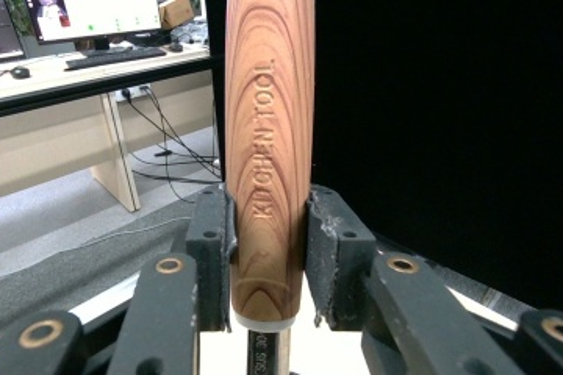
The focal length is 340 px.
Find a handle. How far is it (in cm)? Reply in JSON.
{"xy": [271, 50], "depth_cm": 8.9}
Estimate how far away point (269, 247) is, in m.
0.098
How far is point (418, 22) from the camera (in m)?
0.569
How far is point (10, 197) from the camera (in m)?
1.985
